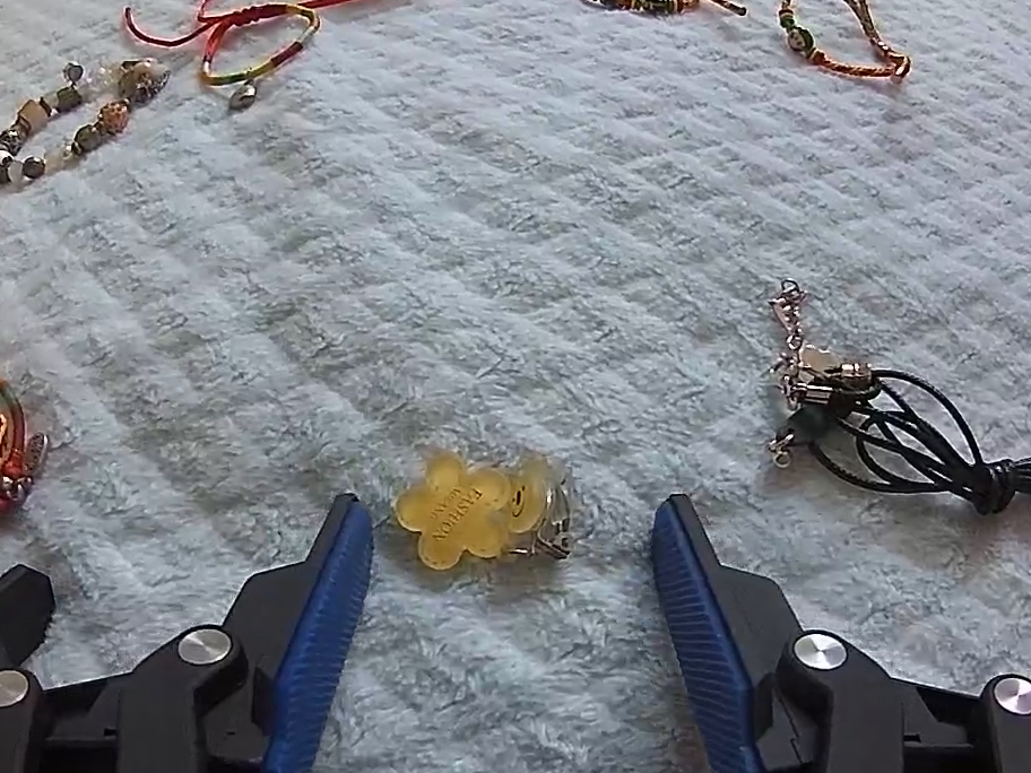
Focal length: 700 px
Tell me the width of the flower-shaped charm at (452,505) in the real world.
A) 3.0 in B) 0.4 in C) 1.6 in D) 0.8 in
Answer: D
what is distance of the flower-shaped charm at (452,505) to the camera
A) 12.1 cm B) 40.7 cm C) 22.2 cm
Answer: A
